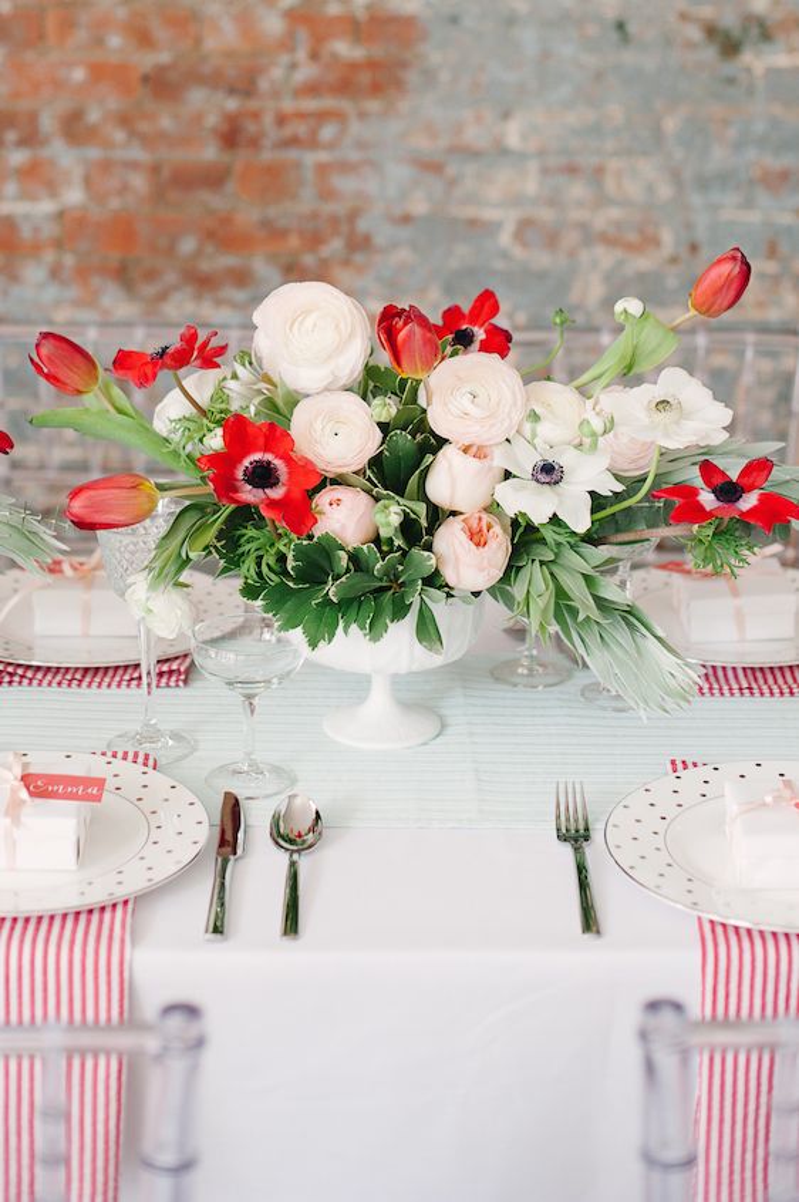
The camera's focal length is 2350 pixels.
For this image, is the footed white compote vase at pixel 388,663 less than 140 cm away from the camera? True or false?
false
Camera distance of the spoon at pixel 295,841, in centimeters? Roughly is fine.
Around 175 cm.
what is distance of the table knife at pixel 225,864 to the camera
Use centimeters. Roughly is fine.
172 cm or so.
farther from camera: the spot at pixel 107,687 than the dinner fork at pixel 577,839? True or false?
true
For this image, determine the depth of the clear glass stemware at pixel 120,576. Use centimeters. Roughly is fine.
Looks like 197 cm.
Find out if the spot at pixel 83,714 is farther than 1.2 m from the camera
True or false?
true
